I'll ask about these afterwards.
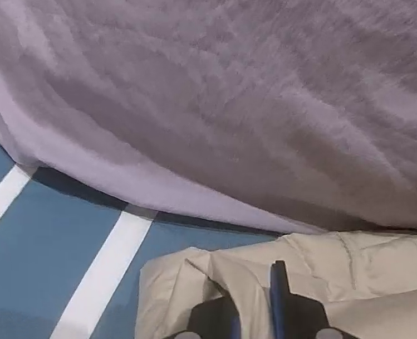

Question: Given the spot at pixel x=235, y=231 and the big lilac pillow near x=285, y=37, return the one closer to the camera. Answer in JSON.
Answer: {"answer": "big lilac pillow near x=285, y=37"}

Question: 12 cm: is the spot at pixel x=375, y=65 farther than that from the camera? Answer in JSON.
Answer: {"answer": true}

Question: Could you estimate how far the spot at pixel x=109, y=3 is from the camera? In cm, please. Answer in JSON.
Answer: {"answer_cm": 20.2}

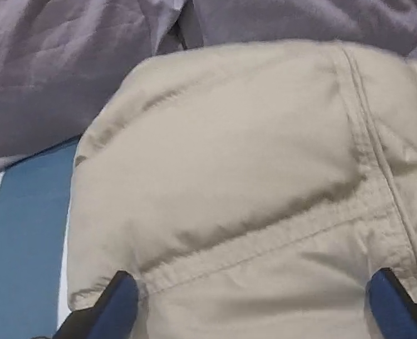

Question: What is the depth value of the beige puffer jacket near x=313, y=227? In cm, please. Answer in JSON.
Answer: {"answer_cm": 11.2}

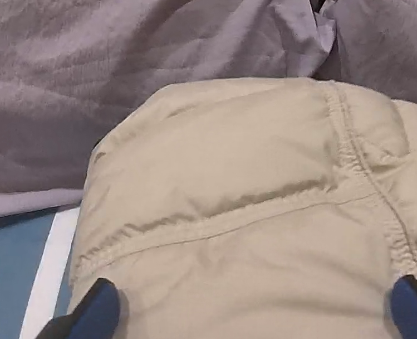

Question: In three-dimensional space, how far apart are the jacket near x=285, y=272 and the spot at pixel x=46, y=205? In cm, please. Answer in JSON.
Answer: {"answer_cm": 27.3}

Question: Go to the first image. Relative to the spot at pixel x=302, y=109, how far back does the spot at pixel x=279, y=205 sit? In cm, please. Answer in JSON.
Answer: {"answer_cm": 6.6}

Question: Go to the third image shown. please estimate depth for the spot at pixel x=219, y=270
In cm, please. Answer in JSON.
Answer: {"answer_cm": 11.7}

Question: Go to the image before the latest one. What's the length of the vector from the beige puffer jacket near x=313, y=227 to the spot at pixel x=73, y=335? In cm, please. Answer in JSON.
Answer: {"answer_cm": 8.3}

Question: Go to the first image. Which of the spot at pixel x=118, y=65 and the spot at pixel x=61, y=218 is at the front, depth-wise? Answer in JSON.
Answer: {"answer": "spot at pixel x=118, y=65"}

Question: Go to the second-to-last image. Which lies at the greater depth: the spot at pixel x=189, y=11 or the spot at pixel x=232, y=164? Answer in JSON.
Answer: {"answer": "spot at pixel x=189, y=11"}

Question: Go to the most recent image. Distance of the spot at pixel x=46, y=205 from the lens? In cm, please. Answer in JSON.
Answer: {"answer_cm": 30.9}

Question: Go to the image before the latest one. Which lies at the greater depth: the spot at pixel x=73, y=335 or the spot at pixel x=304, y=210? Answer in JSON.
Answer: {"answer": "spot at pixel x=304, y=210"}

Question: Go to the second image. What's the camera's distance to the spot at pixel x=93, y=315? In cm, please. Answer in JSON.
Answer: {"answer_cm": 8.7}

